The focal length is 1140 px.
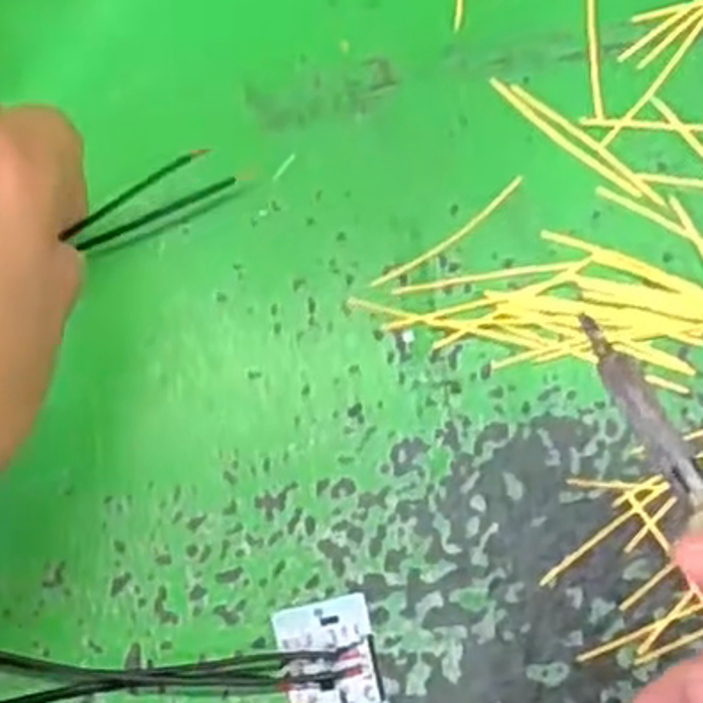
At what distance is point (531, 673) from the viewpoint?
296 millimetres

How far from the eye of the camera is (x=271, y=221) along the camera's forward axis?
32.2 cm

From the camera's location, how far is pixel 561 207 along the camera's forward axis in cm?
32.8

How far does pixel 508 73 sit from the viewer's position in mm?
338

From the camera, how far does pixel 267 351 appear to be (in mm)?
312

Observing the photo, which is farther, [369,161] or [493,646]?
[369,161]

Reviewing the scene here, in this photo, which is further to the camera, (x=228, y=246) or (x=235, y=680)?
(x=228, y=246)

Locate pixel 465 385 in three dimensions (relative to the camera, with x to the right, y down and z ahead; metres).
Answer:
(0.030, 0.010, 0.313)

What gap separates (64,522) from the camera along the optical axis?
0.29 metres

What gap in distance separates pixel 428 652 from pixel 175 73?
0.18 m

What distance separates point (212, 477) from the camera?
30.1 cm

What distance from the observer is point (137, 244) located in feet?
1.04

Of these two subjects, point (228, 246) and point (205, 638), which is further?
point (228, 246)

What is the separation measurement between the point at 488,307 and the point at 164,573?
0.370ft

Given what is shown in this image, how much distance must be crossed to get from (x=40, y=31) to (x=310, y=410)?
0.442ft

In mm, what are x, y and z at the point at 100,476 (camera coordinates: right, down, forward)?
(-67, 33, 299)

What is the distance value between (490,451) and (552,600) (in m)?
0.04

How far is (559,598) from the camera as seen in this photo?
30.0 centimetres

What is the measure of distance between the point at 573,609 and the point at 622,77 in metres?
0.15

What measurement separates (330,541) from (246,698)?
0.152 ft

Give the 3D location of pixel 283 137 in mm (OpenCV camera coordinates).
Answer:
(-20, -58, 328)
